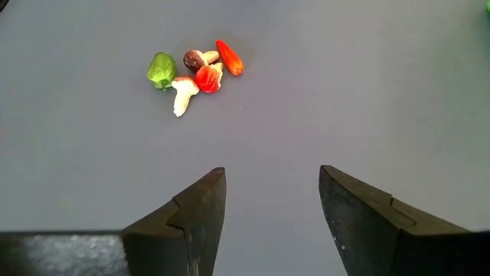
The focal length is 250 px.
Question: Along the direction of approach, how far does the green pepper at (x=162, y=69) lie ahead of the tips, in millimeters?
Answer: 157 mm

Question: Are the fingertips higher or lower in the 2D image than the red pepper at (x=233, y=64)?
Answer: Lower

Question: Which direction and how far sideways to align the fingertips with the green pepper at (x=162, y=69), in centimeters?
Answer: Left 9.1 cm

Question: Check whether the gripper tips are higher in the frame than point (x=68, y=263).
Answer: Yes

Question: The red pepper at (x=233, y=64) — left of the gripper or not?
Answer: Yes

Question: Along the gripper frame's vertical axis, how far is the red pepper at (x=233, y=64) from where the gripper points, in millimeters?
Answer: Up 36 mm

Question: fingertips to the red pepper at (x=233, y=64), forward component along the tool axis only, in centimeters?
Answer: 16.3 cm

